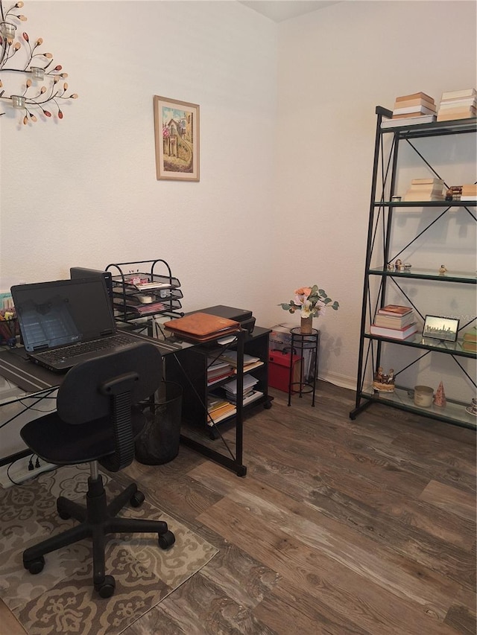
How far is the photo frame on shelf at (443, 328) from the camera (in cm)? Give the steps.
Opposite edges: (423, 325), (458, 331)
True size: about 21.9 cm
Size in the image = sqrt((458 - 423)^2 + (331 - 325)^2) = 36 px
Focal length: about 430 px
Depth = focal length * true size / size in the image = 430 * 21.9 / 36 = 261.6 cm
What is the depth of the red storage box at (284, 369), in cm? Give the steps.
Opposite edges: (287, 352), (287, 393)
True size: about 31.1 cm
Size in the image = 393 - 352 = 41 px
Depth = focal length * true size / size in the image = 430 * 31.1 / 41 = 326.2 cm
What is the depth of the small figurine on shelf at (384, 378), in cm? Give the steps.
Opposite edges: (381, 367), (381, 392)
True size: about 16.9 cm
Size in the image = 392 - 367 = 25 px
Depth = focal length * true size / size in the image = 430 * 16.9 / 25 = 290.7 cm
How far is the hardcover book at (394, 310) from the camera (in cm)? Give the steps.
Opposite edges: (379, 309), (411, 312)
True size: about 20.5 cm
Size in the image = sqrt((411 - 379)^2 + (312 - 309)^2) = 32 px
Depth = focal length * true size / size in the image = 430 * 20.5 / 32 = 275.5 cm
